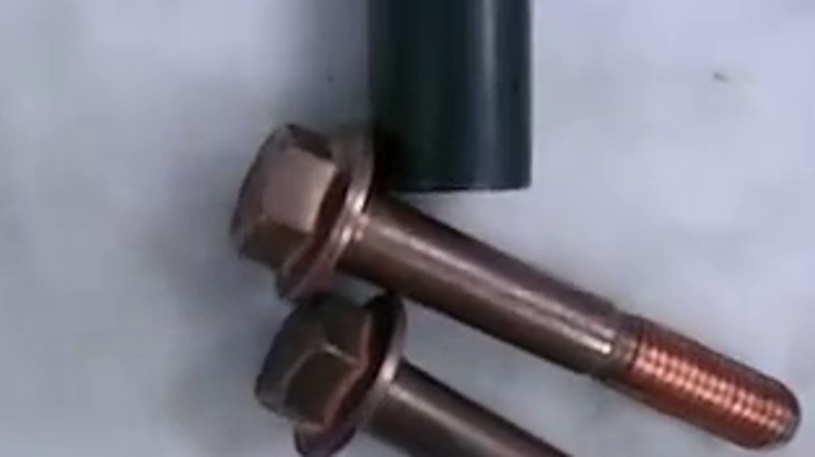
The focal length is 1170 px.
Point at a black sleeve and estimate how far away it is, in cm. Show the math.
Location: (447, 14)
Edges: (367, 22), (530, 22)
Span in the image = 530 - 367 = 163 px
Physical span: about 1.8 cm
Distance from the camera = focal length * physical span / span in the image = 1170 * 1.8 / 163 = 12.9 cm
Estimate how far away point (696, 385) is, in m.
0.147
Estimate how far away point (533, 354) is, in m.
0.145
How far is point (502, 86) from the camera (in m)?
0.130
